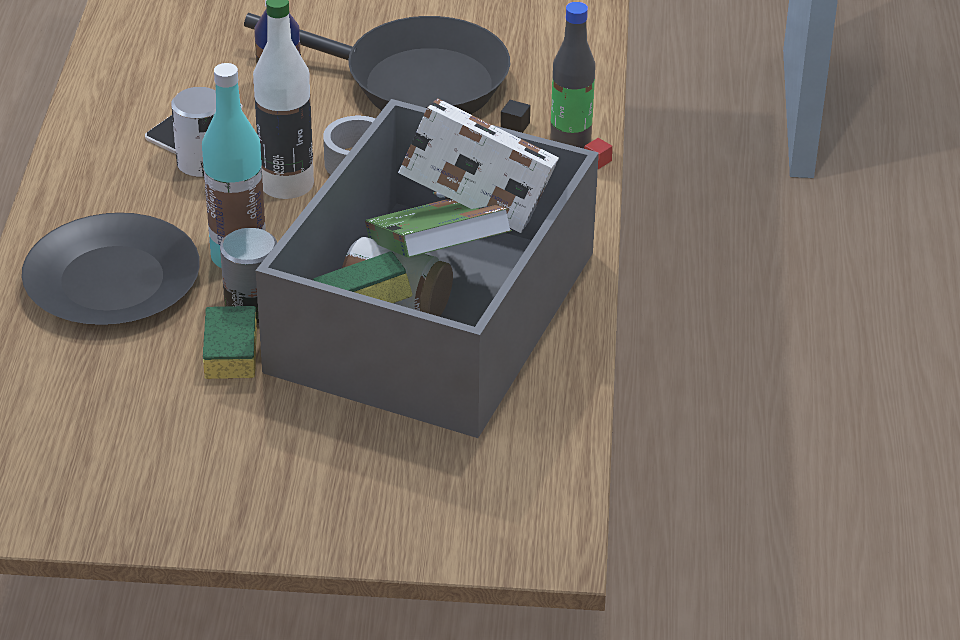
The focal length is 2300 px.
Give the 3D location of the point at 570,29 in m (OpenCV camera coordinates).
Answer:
(0.125, -0.402, 3.192)

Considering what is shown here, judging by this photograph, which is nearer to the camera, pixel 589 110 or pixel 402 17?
pixel 589 110

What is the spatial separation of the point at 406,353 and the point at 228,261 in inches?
11.55

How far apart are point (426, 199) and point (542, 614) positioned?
0.83 m

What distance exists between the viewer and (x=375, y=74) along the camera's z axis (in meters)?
3.45

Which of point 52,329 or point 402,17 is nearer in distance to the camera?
point 52,329

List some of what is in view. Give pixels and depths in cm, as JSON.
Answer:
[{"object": "cube", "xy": [515, 116], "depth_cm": 332.9}, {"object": "bottle", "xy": [231, 165], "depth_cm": 298.7}]

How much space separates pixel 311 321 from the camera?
2.85 meters

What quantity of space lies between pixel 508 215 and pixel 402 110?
0.866ft

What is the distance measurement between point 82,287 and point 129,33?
614 millimetres

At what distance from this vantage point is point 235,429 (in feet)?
9.41

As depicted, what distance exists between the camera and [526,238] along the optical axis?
3.16 meters

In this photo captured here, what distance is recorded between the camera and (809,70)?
4409 mm

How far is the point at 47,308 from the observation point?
9.860ft

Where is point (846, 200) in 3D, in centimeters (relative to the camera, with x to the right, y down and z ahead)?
(72.0, -23.5, 452.6)

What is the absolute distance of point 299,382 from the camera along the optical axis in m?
2.93

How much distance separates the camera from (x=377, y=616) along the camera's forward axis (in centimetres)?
368.2

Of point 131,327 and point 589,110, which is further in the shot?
point 589,110
